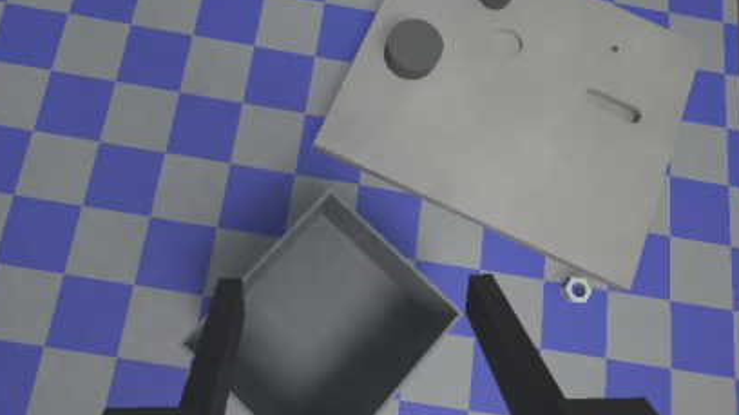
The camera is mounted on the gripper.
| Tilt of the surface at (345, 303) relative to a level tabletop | 0° |
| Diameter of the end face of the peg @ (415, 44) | 3.2 cm |
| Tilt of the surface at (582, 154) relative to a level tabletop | 0° |
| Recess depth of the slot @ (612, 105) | 0.6 cm |
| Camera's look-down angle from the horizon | 76° |
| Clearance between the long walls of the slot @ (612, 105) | 1.1 cm |
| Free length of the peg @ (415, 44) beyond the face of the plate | 1.3 cm |
